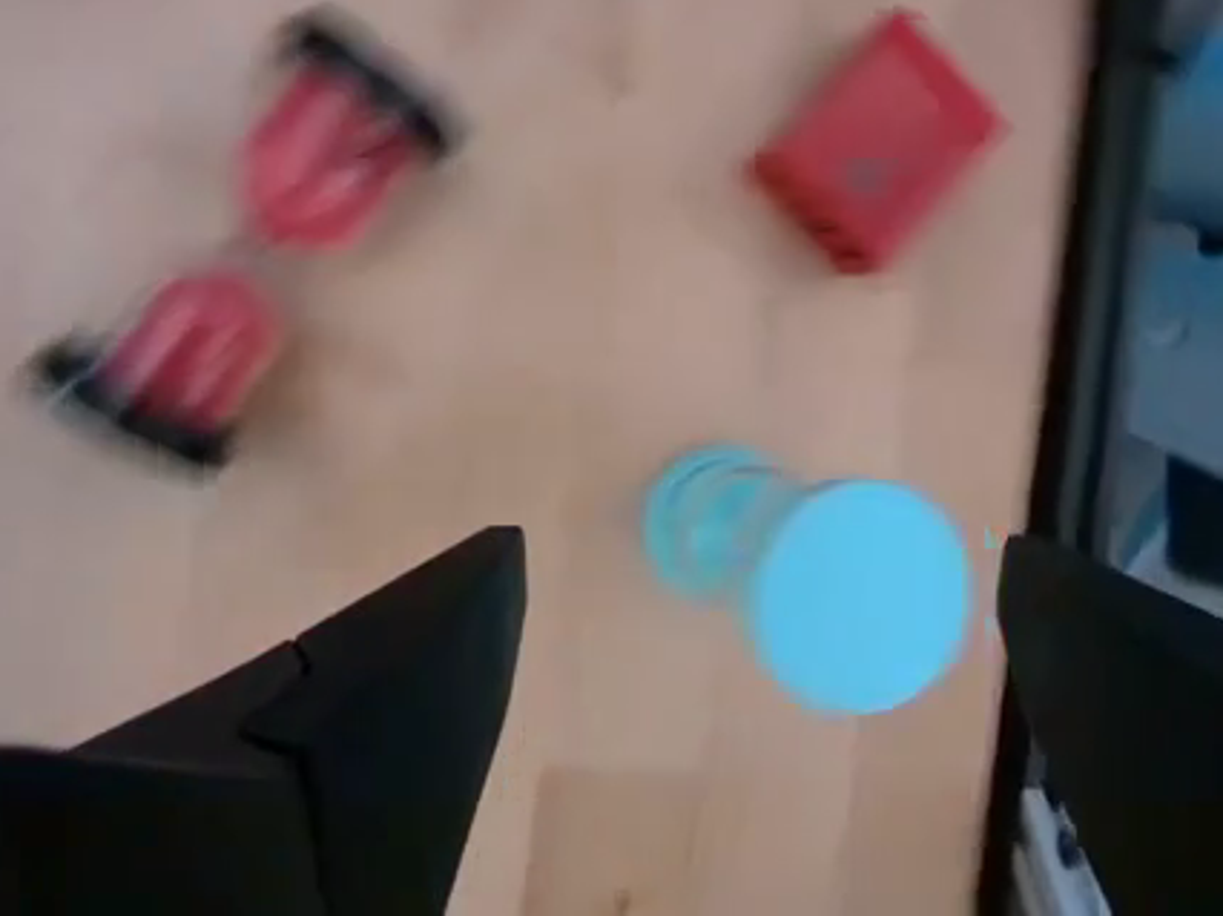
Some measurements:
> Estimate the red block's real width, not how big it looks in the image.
about 0.059 m
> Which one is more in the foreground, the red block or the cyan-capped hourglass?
the cyan-capped hourglass
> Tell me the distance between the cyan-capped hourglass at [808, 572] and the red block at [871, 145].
about 0.128 m
